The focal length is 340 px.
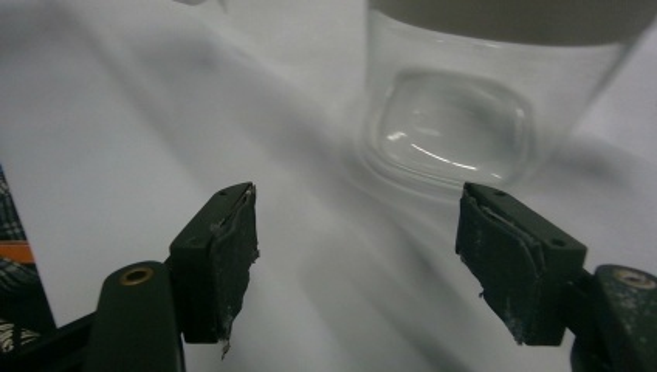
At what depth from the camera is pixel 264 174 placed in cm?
15.0

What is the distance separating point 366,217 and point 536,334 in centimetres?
7.5

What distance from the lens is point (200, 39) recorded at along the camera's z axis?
21.1 cm

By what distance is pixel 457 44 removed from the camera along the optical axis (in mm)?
187

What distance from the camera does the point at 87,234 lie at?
0.14 m

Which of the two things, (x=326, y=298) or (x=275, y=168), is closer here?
(x=326, y=298)

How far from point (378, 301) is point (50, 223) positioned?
5.62 inches

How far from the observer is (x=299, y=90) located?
178 millimetres

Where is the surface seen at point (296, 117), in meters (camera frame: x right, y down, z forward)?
(-0.015, -0.034, 0.168)

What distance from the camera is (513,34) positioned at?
187 millimetres

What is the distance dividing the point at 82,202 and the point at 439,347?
0.518 feet

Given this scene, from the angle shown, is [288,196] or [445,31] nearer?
[288,196]

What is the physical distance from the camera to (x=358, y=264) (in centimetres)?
12.5

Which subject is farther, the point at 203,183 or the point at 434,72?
the point at 434,72

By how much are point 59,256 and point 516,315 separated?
16.3 cm

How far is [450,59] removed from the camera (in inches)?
7.10

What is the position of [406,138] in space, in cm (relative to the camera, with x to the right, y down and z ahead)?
(3.6, -2.1, 15.4)
